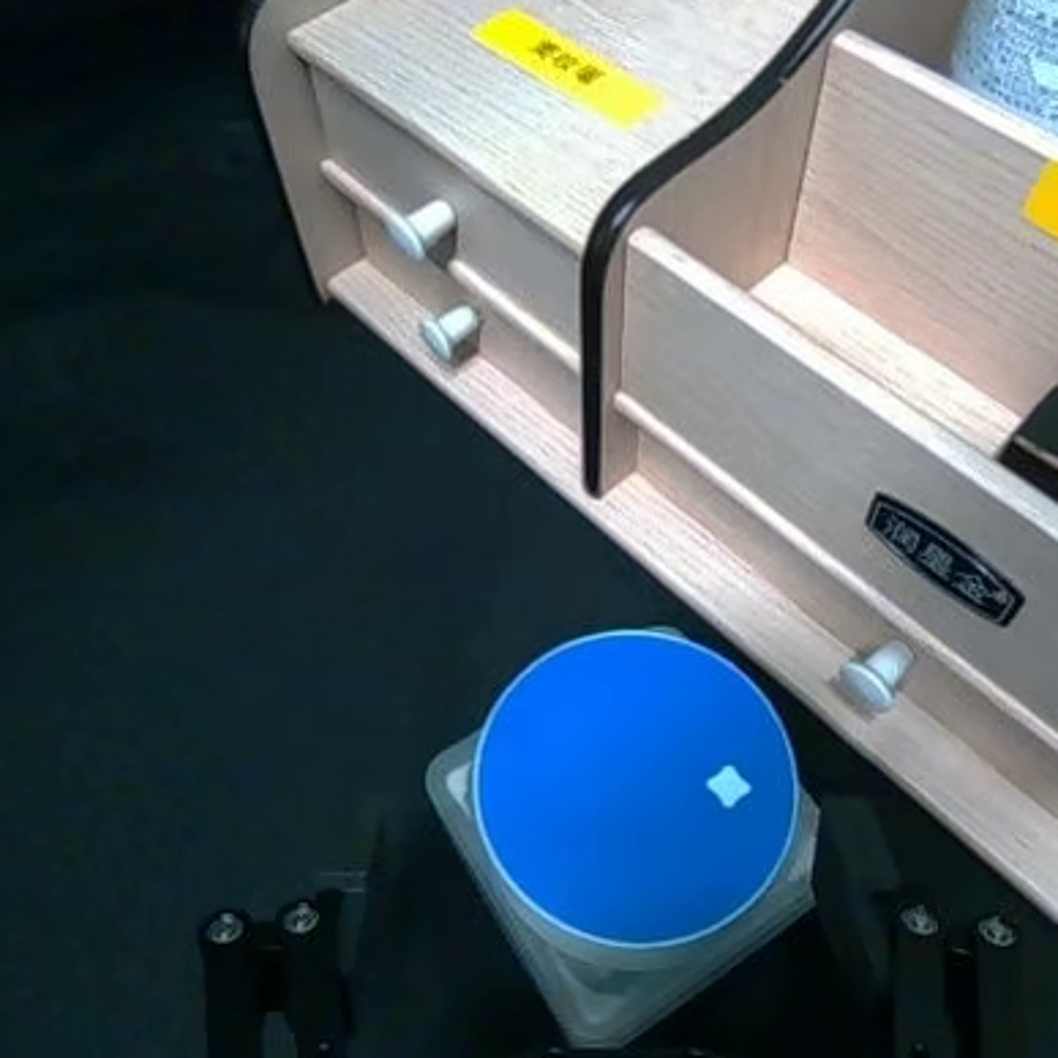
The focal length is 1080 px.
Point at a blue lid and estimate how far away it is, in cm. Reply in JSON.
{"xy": [633, 767], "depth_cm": 18.0}
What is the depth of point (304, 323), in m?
0.312
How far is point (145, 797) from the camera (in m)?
0.236
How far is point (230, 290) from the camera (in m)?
0.320
